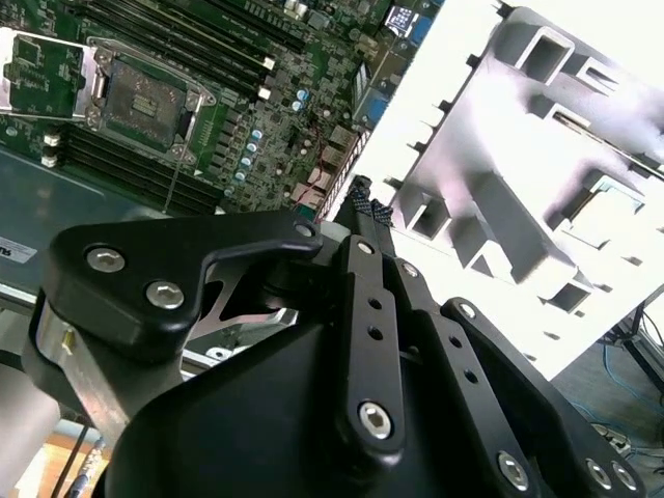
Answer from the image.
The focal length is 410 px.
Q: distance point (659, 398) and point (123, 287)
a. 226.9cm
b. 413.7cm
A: a. 226.9cm
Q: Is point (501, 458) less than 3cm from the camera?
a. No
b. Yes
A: a. No
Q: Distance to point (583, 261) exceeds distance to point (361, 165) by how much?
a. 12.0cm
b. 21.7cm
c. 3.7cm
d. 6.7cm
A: b. 21.7cm
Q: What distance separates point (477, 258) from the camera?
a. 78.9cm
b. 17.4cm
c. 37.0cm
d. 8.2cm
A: c. 37.0cm
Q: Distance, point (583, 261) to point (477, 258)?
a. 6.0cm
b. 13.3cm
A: b. 13.3cm
